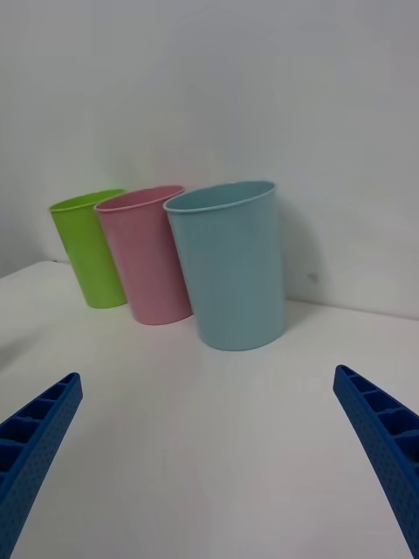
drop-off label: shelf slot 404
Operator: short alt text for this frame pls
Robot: Three colored bins against white wall
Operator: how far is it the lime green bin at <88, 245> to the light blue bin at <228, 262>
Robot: around 13.9 inches
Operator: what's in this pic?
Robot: Three bin-like containers in green, pink and light blue stand in a row on a white surface by a white wall, with blue gripper fingers at the sides.
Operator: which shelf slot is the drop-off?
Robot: The drop-off is shelf slot 404.
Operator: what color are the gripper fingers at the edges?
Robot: The gripper fingers are blue.
